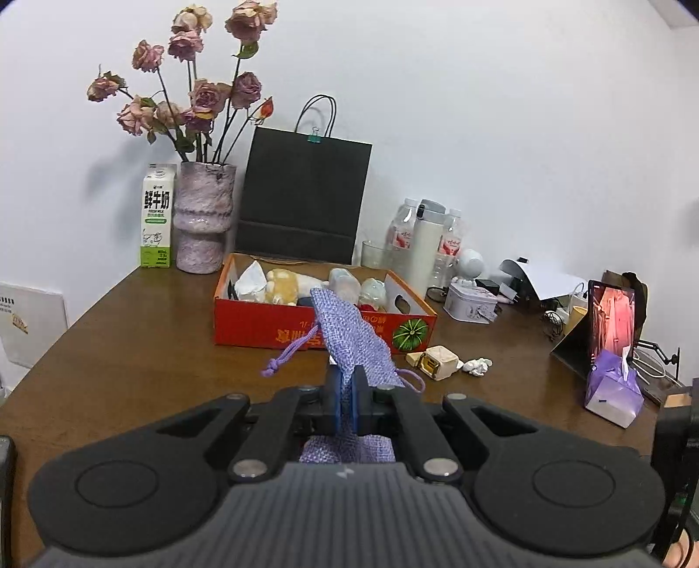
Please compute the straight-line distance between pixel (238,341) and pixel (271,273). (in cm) 18.4 centimeters.
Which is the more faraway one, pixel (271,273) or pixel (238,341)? Pixel (271,273).
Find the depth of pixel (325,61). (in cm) 63.3 centimeters.
